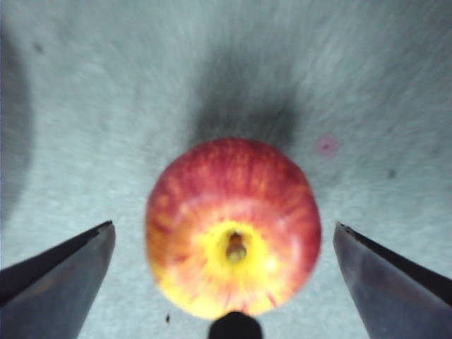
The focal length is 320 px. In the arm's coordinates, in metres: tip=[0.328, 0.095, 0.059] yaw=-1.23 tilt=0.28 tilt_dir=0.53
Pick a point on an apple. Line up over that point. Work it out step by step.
Apple: pixel (233, 226)
Going straight down, the gripper lands at: (231, 230)
Gap right in the image ~ 0.001 m
Gap up in the image ~ 0.007 m
Image right, in the arm's axes = (cos(yaw), sin(yaw)) = (cos(-1.23), sin(-1.23)) = (0.334, -0.942)
Image up, in the arm's axes = (-sin(yaw), cos(yaw)) = (0.942, 0.334)
Move = gap right * image right + gap up * image up = 0.001 * (0.334, -0.942) + 0.007 * (0.942, 0.334) = (0.007, 0.001) m
Goal = tip + move = (0.328, 0.095) + (0.007, 0.001) = (0.335, 0.096) m
Distance to move = sqrt(0.007**2 + 0.001**2) = 0.007 m
Lined up before the move (within 0.02 m)? 0.007 < 0.02, so yes
